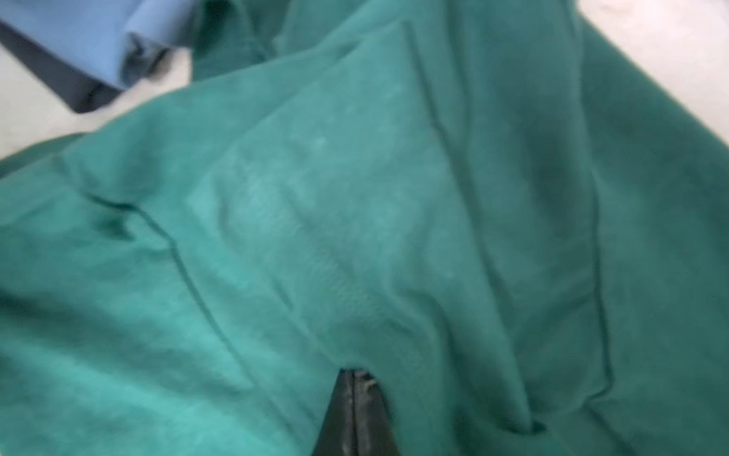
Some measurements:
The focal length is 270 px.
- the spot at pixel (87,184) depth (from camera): 81mm
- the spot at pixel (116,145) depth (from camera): 81mm
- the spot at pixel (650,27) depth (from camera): 127mm
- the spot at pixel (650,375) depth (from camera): 96mm
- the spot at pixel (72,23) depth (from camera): 98mm
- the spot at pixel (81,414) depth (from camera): 88mm
